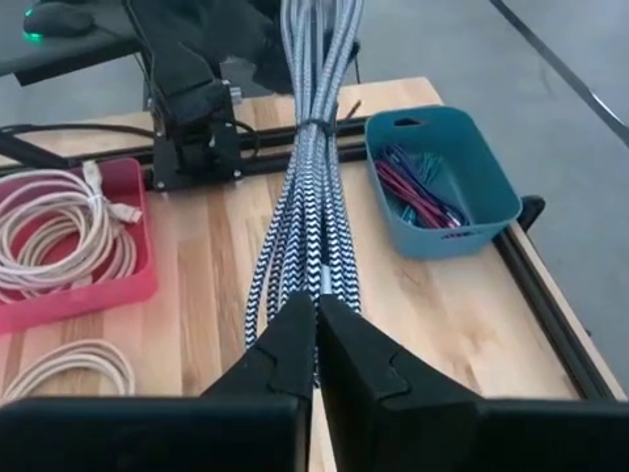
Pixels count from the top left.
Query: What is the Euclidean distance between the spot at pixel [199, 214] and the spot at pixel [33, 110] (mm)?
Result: 1889 mm or so.
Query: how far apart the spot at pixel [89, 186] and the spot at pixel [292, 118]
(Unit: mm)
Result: Approximately 336 mm.
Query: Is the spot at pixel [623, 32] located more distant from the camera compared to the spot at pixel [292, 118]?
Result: Yes
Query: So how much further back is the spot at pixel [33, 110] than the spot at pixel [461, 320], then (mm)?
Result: Depth difference is 1422 mm.
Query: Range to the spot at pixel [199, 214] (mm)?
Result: About 586 mm.
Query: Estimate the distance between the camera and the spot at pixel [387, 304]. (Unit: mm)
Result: Approximately 516 mm.
